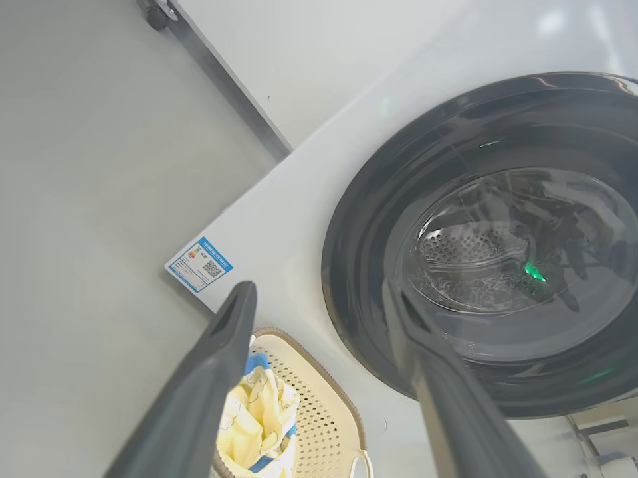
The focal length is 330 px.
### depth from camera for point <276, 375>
52 cm

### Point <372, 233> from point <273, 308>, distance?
22 cm

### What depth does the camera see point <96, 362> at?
41 cm

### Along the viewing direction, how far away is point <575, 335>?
42 cm

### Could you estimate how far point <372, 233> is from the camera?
38 cm

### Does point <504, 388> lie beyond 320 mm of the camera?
yep

